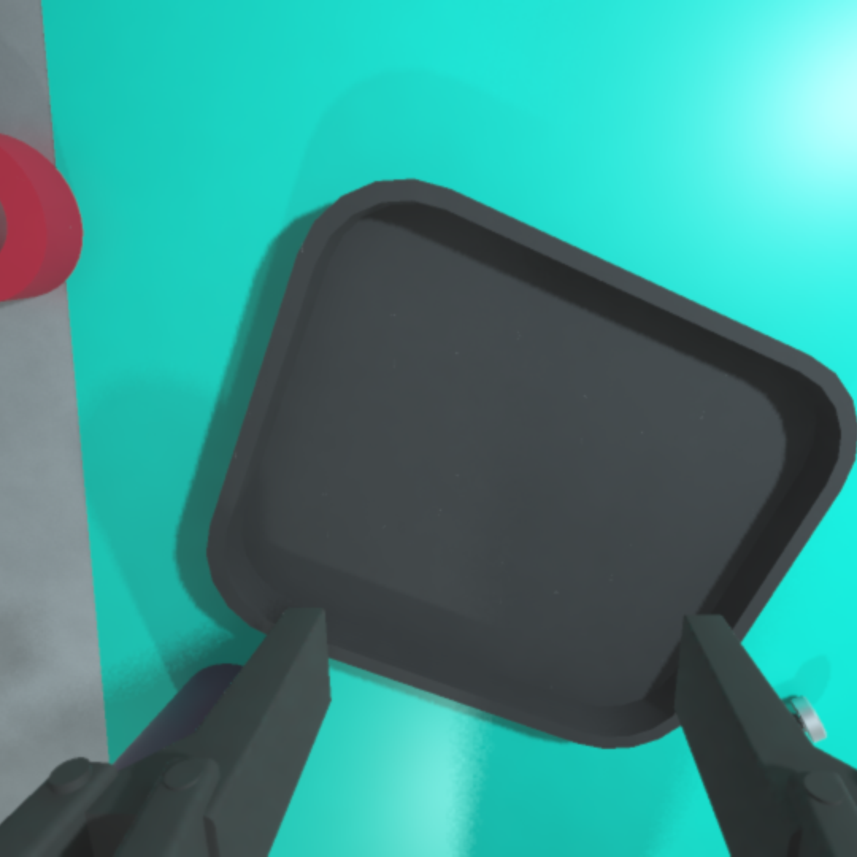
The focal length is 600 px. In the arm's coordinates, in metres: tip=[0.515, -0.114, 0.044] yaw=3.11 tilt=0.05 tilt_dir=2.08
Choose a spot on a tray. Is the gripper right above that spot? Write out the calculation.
Tray: pixel (516, 465)
Spot straight below the gripper: (497, 452)
Gap right in the image ~ 0.007 m
Gap up in the image ~ -0.006 m
Image right, in the arm's axes = (cos(yaw), sin(yaw)) = (cos(3.11), sin(3.11)) = (-1.000, 0.032)
Image up, in the arm's axes = (-sin(yaw), cos(yaw)) = (-0.032, -1.000)
Move = gap right * image right + gap up * image up = 0.007 * (-1.000, 0.032) + (-0.006) * (-0.032, -1.000) = (-0.007, 0.006) m
Target = tip + move = (0.515, -0.114) + (-0.007, 0.006) = (0.508, -0.108) m
Distance to move = sqrt((-0.007)**2 + 0.006**2) = 0.009 m
Lined up (within 0.02 m)? 0.009 < 0.02, so yes
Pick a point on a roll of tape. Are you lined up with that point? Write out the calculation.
Roll of tape: pixel (26, 202)
Spot straight below the gripper: (497, 452)
Gap right in the image ~ -0.158 m
Gap up in the image ~ 0.094 m
Image right, in the arm's axes = (cos(yaw), sin(yaw)) = (cos(3.11), sin(3.11)) = (-1.000, 0.032)
Image up, in the arm's axes = (-sin(yaw), cos(yaw)) = (-0.032, -1.000)
Move = gap right * image right + gap up * image up = -0.158 * (-1.000, 0.032) + 0.094 * (-0.032, -1.000) = (0.155, -0.099) m
Target = tip + move = (0.515, -0.114) + (0.155, -0.099) = (0.670, -0.213) m
Distance to move = sqrt(0.155**2 + (-0.099)**2) = 0.184 m
Lined up (within 0.02 m)? 0.184 >= 0.02, so no
